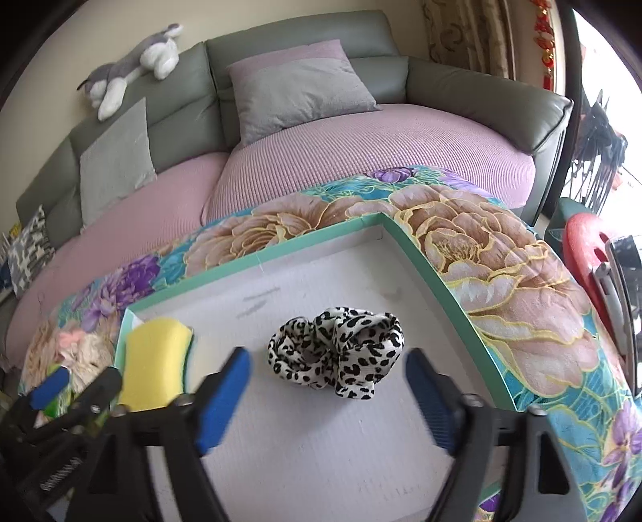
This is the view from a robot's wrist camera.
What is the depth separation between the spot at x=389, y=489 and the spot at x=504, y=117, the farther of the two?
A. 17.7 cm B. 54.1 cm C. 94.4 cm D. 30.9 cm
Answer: D
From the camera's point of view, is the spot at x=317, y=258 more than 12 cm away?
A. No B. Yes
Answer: B
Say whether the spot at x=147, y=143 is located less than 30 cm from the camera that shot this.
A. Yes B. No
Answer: B
